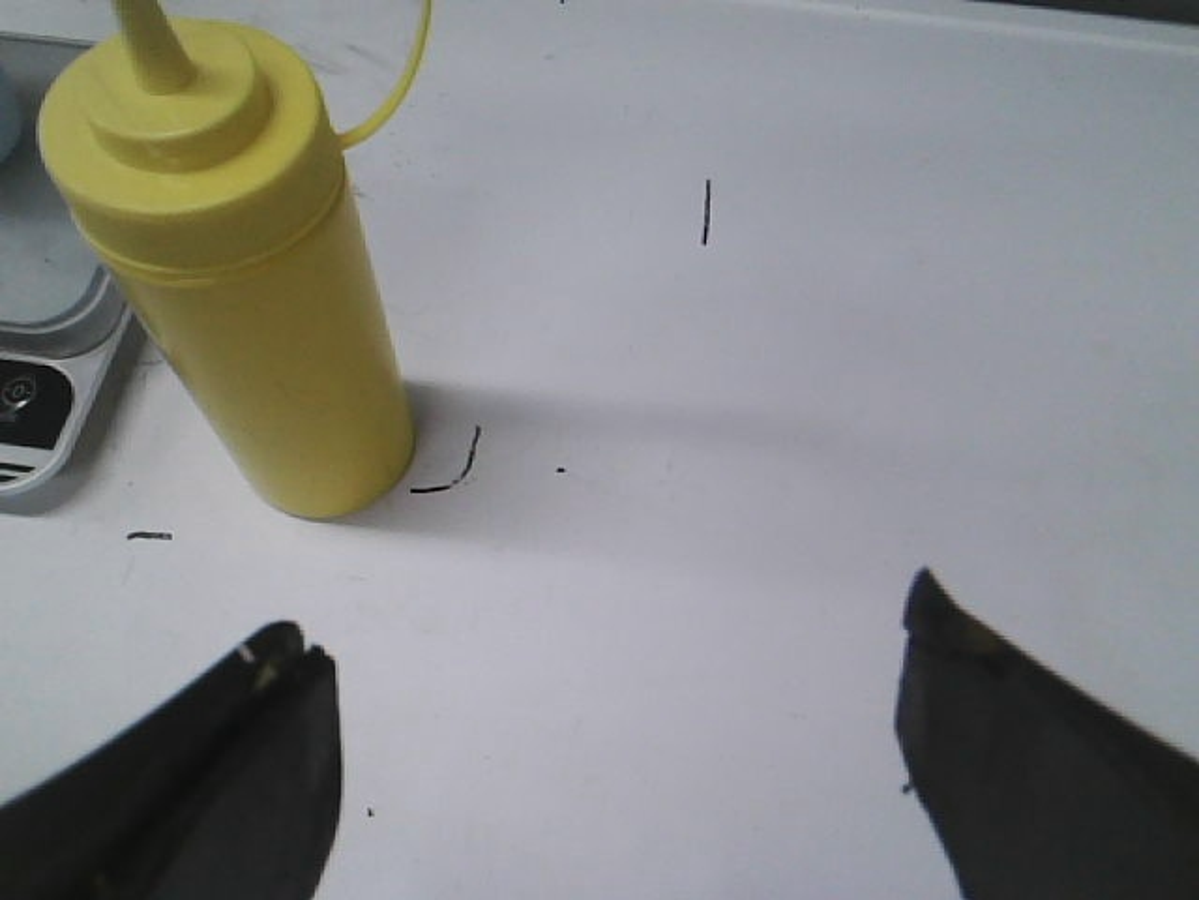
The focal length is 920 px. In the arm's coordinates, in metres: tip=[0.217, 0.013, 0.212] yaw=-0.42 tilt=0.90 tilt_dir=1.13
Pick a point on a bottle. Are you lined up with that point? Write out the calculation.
Bottle: pixel (190, 141)
Spot straight below the gripper: (600, 862)
Offset right in the picture ≈ -0.086 m
Offset up in the picture ≈ 0.119 m
Picture right, in the arm's axes = (cos(yaw), sin(yaw)) = (cos(-0.42), sin(-0.42)) = (0.913, -0.408)
Picture up, in the arm's axes = (-sin(yaw), cos(yaw)) = (0.408, 0.913)
Move = offset right × picture right + offset up × picture up = -0.086 × (0.913, -0.408) + 0.119 × (0.408, 0.913) = (-0.030, 0.144) m
Target = tip + move = (0.217, 0.013) + (-0.030, 0.144) = (0.187, 0.157) m
Distance to move = √((-0.030)² + 0.144²) = 0.147 m
Lined up (within 0.02 m)? 0.147 ≥ 0.02, so no
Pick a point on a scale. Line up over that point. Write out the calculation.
Scale: pixel (64, 314)
Spot straight below the gripper: (600, 862)
Offset right in the picture ≈ -0.188 m
Offset up in the picture ≈ 0.174 m
Picture right, in the arm's axes = (cos(yaw), sin(yaw)) = (cos(-0.42), sin(-0.42)) = (0.913, -0.408)
Picture up, in the arm's axes = (-sin(yaw), cos(yaw)) = (0.408, 0.913)
Move = offset right × picture right + offset up × picture up = -0.188 × (0.913, -0.408) + 0.174 × (0.408, 0.913) = (-0.101, 0.236) m
Target = tip + move = (0.217, 0.013) + (-0.101, 0.236) = (0.116, 0.249) m
Distance to move = √((-0.101)² + 0.236²) = 0.257 m
Lined up before the move (within 0.02 m)? 0.257 ≥ 0.02, so no
